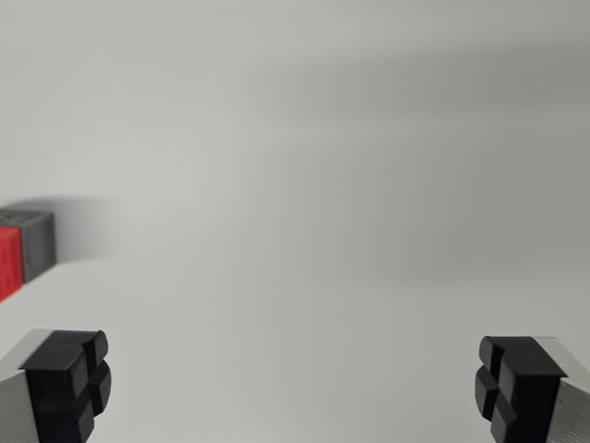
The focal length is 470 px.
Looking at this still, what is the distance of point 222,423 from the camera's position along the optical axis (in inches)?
19.55

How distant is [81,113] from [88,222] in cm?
10.1

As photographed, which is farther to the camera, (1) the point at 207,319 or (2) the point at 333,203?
(1) the point at 207,319

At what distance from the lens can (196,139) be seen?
42.8 centimetres

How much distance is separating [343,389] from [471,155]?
10.44 inches

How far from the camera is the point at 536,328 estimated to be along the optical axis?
46.7 cm

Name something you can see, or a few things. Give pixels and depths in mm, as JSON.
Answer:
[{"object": "cube", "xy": [22, 252], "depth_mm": 400}]

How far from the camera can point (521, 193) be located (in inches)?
17.15

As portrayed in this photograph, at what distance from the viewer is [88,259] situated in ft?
1.496

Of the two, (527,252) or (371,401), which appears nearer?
(527,252)

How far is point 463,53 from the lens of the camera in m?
0.408

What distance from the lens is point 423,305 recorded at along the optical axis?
0.463 meters

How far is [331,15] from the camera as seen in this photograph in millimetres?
401

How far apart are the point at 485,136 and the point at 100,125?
34.8cm

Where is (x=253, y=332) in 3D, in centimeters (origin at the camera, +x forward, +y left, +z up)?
(47.2, 4.9, -11.0)

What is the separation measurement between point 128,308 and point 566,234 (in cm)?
42.9

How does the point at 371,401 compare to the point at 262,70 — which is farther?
the point at 371,401

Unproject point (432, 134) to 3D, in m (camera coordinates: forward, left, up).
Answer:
(0.424, -0.118, 0.081)
